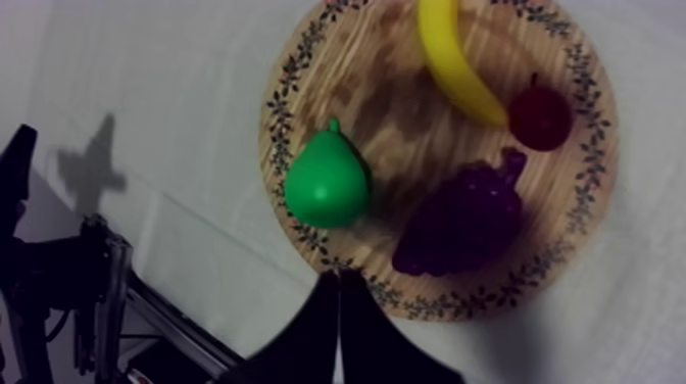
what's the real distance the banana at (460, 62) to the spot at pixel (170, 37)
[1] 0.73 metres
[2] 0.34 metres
[2] 0.34 metres
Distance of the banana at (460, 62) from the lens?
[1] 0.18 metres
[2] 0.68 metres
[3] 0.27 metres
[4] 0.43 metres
[3] 0.27 metres
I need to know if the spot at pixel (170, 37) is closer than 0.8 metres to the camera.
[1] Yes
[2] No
[1] Yes
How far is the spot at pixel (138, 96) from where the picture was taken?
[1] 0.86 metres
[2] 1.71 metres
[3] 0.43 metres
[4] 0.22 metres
[3] 0.43 metres
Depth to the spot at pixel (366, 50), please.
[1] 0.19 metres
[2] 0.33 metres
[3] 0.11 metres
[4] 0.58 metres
[2] 0.33 metres
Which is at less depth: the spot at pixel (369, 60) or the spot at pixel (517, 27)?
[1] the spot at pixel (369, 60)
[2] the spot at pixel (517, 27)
[2] the spot at pixel (517, 27)
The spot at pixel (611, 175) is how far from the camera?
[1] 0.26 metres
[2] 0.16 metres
[1] 0.26 metres
